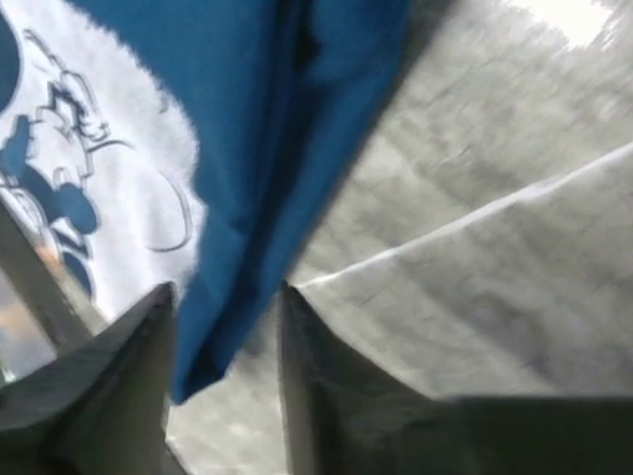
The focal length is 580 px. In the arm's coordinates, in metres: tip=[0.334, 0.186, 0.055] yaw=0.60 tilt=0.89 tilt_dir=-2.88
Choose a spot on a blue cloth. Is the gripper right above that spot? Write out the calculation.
Blue cloth: pixel (164, 52)
Going straight down, the gripper lands at: (337, 235)
Error right in the picture ≈ -0.047 m
Error up in the picture ≈ 0.048 m
Picture right, in the arm's axes = (cos(yaw), sin(yaw)) = (cos(0.60), sin(0.60)) = (0.825, 0.565)
Picture up, in the arm's axes = (-sin(yaw), cos(yaw)) = (-0.565, 0.825)
Move = error right × picture right + error up × picture up = -0.047 × (0.825, 0.565) + 0.048 × (-0.565, 0.825) = (-0.066, 0.013) m
Target = tip + move = (0.334, 0.186) + (-0.066, 0.013) = (0.268, 0.199) m
Distance to move = √((-0.066)² + 0.013²) = 0.067 m
Lined up (within 0.02 m)? 0.067 ≥ 0.02, so no
